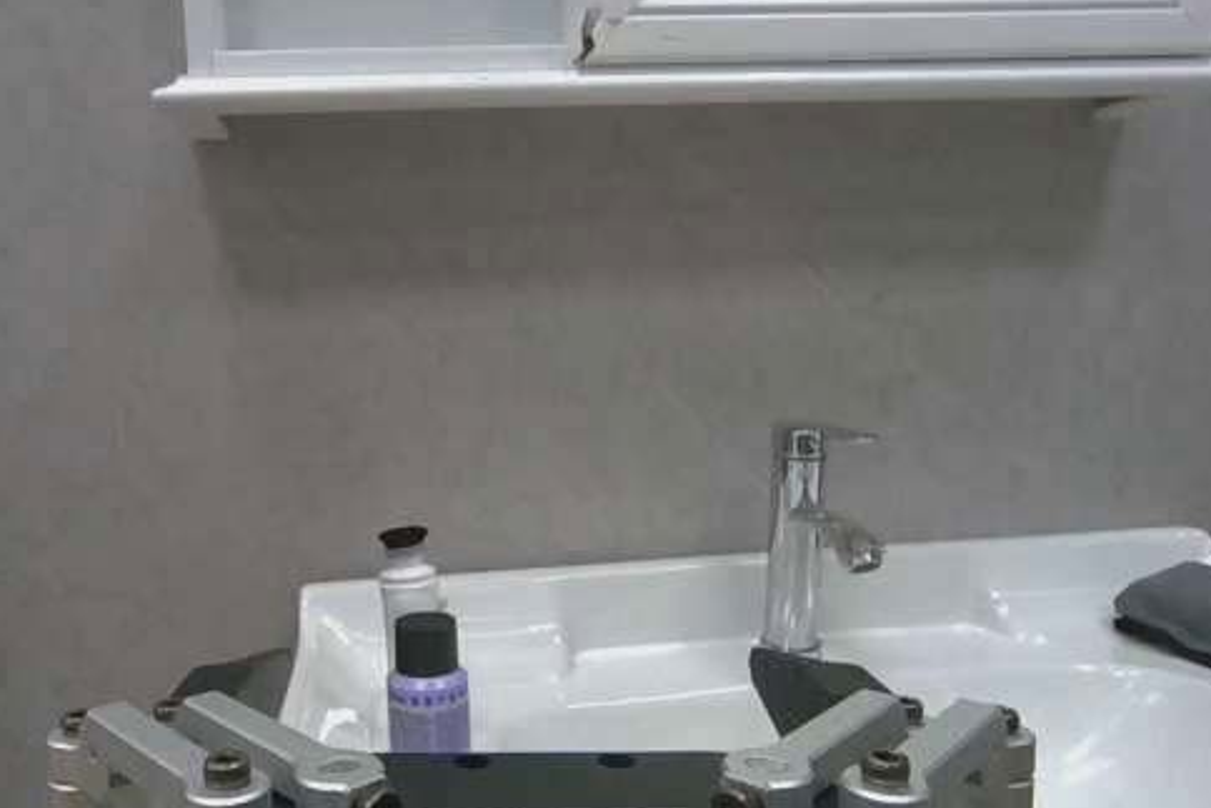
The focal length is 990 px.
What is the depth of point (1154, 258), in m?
0.863
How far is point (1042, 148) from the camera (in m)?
0.842
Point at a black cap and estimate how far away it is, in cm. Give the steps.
Position in the image: (426, 634)
Opposite edges: (426, 614), (426, 676)
Size in pixels = 676 − 614 = 62 px
Real size ≈ 3.3 cm
Distance = focal length × real size ÷ size in pixels = 990 × 3.3 ÷ 62 = 52.7 cm
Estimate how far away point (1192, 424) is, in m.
0.886
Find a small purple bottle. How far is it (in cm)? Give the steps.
Position in the image: (426, 684)
Opposite edges: (389, 681), (466, 681)
Size in pixels = 466 − 389 = 77 px
Real size ≈ 4.1 cm
Distance = focal length × real size ÷ size in pixels = 990 × 4.1 ÷ 77 = 52.7 cm
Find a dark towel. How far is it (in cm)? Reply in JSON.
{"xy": [1204, 614], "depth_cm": 74.5}
